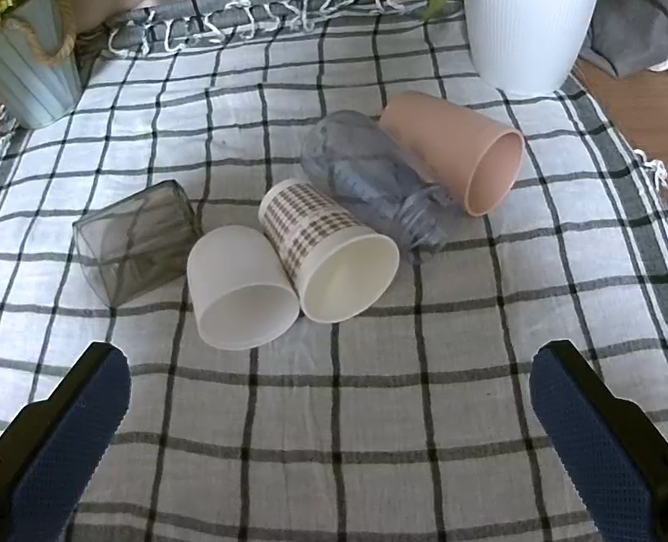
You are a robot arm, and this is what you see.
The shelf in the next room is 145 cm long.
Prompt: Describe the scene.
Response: Several cups and a clear bluish bottle lie on their sides on a white cloth with dark checked lines. Parts of two pots or containers show at the top, and two dark gripper fingers reach in from the lower left and right.

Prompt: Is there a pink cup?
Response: Yes, there is.

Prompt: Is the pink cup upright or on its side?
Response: On its side.

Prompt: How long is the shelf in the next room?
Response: The shelf in the next room is 145 cm long.

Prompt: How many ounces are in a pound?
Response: 16 ounces.

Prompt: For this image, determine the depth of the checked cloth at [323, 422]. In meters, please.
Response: 0.320

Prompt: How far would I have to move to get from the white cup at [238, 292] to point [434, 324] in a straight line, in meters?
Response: 0.134

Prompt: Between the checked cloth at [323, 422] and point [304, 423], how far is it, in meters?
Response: 0.012

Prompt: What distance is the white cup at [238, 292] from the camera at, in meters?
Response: 0.307

